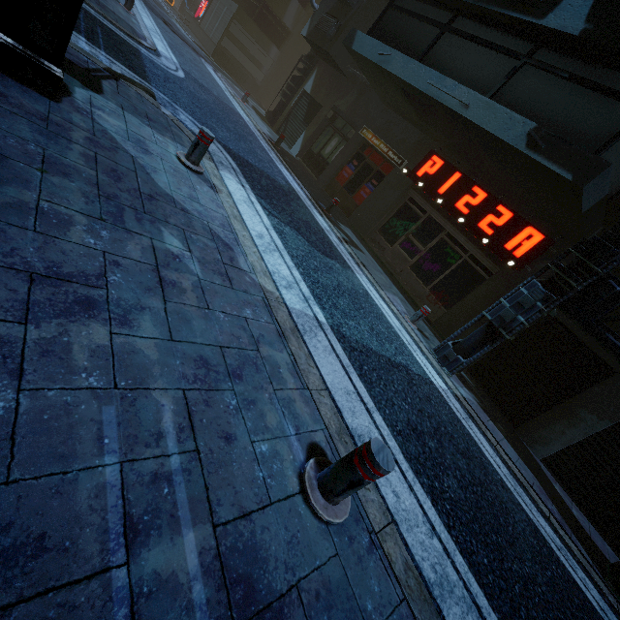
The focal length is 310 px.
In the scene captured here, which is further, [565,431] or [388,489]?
[565,431]

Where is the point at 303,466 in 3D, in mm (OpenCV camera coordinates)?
(-48, 1192, 2361)

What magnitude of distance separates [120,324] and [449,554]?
343 centimetres

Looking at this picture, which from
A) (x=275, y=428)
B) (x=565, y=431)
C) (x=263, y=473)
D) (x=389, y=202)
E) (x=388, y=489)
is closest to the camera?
(x=263, y=473)

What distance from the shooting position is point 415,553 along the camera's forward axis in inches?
102

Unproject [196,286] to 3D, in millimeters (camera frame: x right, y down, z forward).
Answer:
(-1088, -227, 2963)

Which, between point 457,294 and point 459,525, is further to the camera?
point 457,294

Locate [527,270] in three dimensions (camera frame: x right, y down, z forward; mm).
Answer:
(5771, -1041, 8227)

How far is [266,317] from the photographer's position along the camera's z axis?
3459mm

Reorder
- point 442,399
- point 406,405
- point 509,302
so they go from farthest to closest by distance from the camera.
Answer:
point 509,302
point 442,399
point 406,405

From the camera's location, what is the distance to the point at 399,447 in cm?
352

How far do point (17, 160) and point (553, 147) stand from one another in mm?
7825

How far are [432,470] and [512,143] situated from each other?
639 cm

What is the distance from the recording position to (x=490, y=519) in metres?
3.83

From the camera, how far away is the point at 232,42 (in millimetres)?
21984

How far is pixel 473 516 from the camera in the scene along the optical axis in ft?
11.8

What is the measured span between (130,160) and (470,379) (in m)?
8.69

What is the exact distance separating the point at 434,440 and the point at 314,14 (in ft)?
59.6

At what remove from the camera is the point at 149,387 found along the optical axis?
1.94m

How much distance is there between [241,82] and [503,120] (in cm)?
2404

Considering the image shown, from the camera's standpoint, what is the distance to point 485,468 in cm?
487

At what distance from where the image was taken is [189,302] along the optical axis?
108 inches

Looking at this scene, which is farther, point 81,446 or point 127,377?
point 127,377
